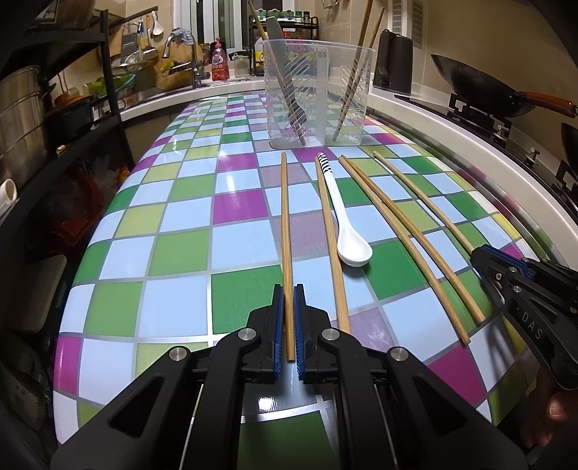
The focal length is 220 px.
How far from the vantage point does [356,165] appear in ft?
0.840

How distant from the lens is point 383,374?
0.199ft

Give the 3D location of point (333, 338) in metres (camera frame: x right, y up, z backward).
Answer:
(0.016, -0.038, -0.074)

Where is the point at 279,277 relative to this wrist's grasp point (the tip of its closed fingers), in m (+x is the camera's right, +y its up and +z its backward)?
(-0.006, 0.008, -0.012)

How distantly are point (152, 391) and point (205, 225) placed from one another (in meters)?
0.147

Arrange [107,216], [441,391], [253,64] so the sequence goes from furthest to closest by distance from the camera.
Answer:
[253,64]
[107,216]
[441,391]

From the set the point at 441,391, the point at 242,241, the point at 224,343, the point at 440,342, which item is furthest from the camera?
the point at 242,241

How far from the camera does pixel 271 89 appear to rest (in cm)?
23.7

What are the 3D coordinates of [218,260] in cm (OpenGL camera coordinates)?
(-5.0, -1.8, -15.1)

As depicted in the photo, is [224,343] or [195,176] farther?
[195,176]

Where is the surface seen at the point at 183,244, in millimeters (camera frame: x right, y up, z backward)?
(-84, -8, -161)

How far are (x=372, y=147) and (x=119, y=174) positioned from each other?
965mm

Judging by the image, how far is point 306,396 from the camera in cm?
8.8

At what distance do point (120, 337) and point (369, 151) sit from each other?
13.75 inches

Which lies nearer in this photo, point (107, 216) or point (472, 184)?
point (107, 216)

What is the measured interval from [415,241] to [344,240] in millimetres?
67

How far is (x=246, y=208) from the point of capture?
194 mm

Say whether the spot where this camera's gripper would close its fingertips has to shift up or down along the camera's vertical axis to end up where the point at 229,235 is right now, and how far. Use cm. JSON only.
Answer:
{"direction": "up", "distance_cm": 3.4}

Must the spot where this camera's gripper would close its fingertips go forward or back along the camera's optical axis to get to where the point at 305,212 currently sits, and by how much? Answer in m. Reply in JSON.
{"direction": "forward", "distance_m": 0.059}

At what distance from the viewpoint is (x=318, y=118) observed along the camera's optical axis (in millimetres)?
276

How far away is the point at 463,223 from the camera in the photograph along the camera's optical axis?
17.9 centimetres

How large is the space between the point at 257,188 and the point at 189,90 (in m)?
1.141

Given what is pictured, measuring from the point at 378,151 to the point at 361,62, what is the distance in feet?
0.445

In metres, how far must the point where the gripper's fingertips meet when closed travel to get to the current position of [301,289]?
0.018

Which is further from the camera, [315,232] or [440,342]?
[315,232]

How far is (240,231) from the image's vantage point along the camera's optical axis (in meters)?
0.173

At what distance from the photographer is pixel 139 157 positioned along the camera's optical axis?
757mm
